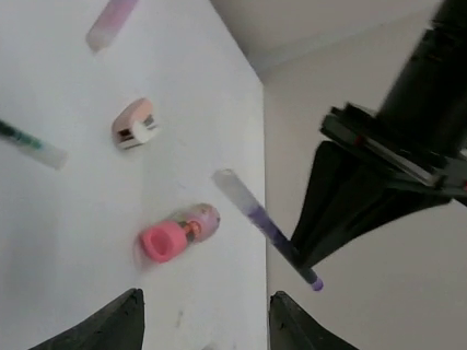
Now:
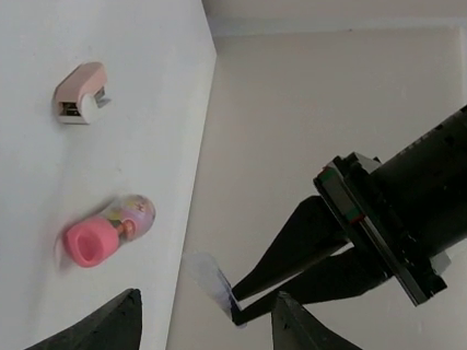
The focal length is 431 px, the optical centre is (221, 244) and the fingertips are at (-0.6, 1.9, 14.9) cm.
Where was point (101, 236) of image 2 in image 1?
[170, 234]
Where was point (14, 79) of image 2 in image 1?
[79, 117]
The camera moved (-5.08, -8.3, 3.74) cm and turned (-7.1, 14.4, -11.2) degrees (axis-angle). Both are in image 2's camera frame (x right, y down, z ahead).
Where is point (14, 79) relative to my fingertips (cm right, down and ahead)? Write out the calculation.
Same point in image 1: (79, 117)
Lens distortion: small
Without the rotation = (79, 117) rotated by (7.1, -14.4, 11.2) degrees = (-26, -6)
Parallax in y = -6 − 79 = -85 px
Pixels from centre = -6 − 244 = -250 px
Depth = (focal length × move down − pixels from centre × move ahead) ÷ parallax = (431 × (-8.3) − (-250) × 3.74) ÷ (-85) = (-3577.3 − (-935)) ÷ (-85) = -2642.3 ÷ (-85) = 31.1 cm
Right of the camera ≈ -15.1 cm
Down from the camera ≈ -12.1 cm
From the fingertips = (right, down, depth) − fingertips = (-15.1, -12.1, 31.1) − (-0.6, 1.9, 14.9) = (-14.5, -14.0, 16.2) cm
Is that point where the fingertips would close? no
